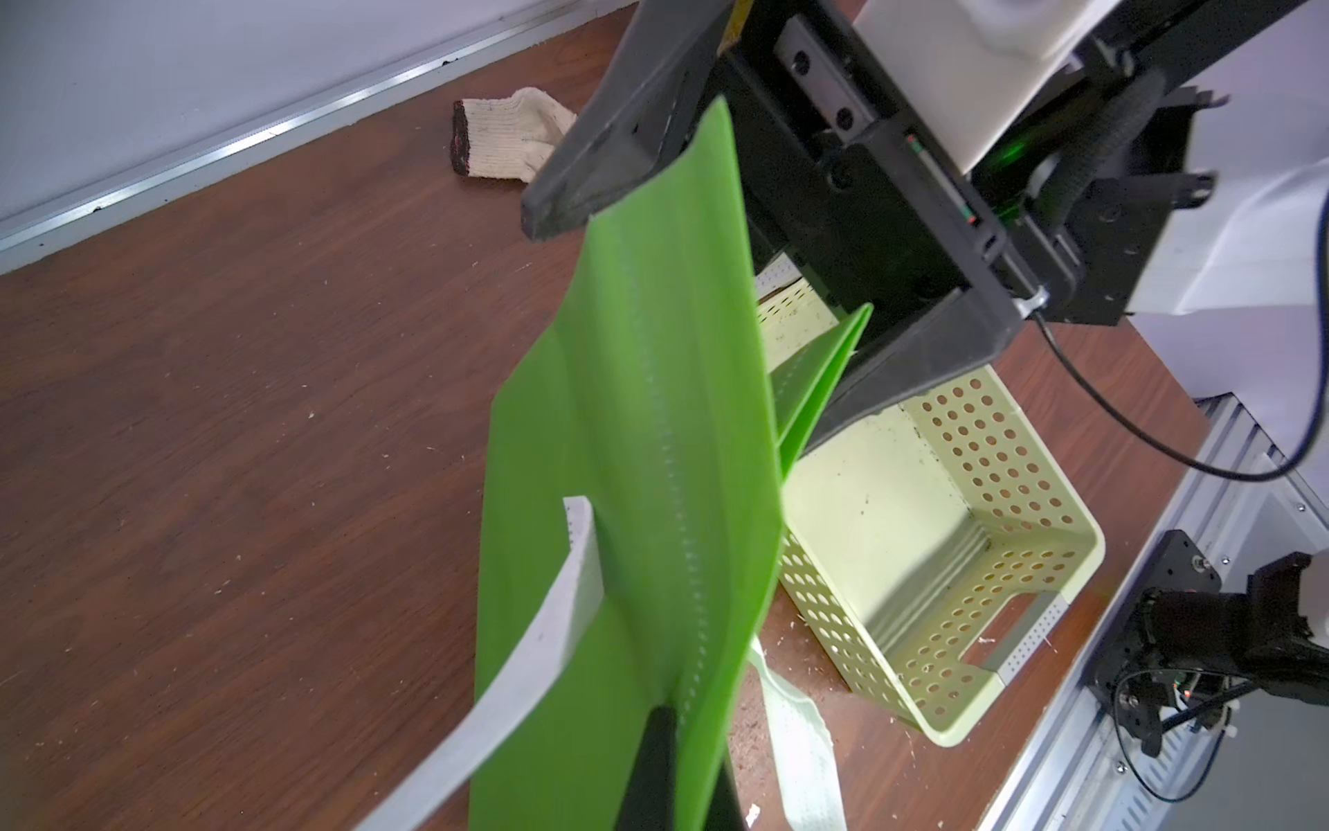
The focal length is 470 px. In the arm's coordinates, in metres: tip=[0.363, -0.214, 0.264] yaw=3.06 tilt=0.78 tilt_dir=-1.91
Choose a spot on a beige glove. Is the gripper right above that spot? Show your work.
Beige glove: at (503, 140)
Going straight down, the gripper lands at: (580, 628)
Offset right in the picture: about -0.080 m
Offset up in the picture: about 0.352 m
Picture right, in the arm's axes = (cos(yaw), sin(yaw)) = (cos(3.06), sin(3.06)) = (-0.997, 0.082)
Picture up, in the arm's axes = (-sin(yaw), cos(yaw)) = (-0.082, -0.997)
Move = offset right * picture right + offset up * picture up = -0.080 * (-0.997, 0.082) + 0.352 * (-0.082, -0.997) = (0.051, -0.358) m
New position = tip + move = (0.363, -0.214) + (0.051, -0.358) = (0.414, -0.572) m
Length of the move = sqrt(0.051^2 + (-0.358)^2) = 0.362 m
Lined up (within 0.02 m)? 0.362 >= 0.02, so no
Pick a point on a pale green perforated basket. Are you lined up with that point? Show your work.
Pale green perforated basket: at (1006, 575)
Going straight down, the gripper lands at: (580, 628)
Offset right in the picture: about 0.333 m
Offset up in the picture: about 0.032 m
Picture right, in the arm's axes = (cos(yaw), sin(yaw)) = (cos(3.06), sin(3.06)) = (-0.997, 0.082)
Picture up, in the arm's axes = (-sin(yaw), cos(yaw)) = (-0.082, -0.997)
Move = offset right * picture right + offset up * picture up = 0.333 * (-0.997, 0.082) + 0.032 * (-0.082, -0.997) = (-0.335, -0.005) m
New position = tip + move = (0.363, -0.214) + (-0.335, -0.005) = (0.028, -0.219) m
Length of the move = sqrt((-0.335)^2 + (-0.005)^2) = 0.335 m
Lined up (within 0.02 m)? 0.335 >= 0.02, so no
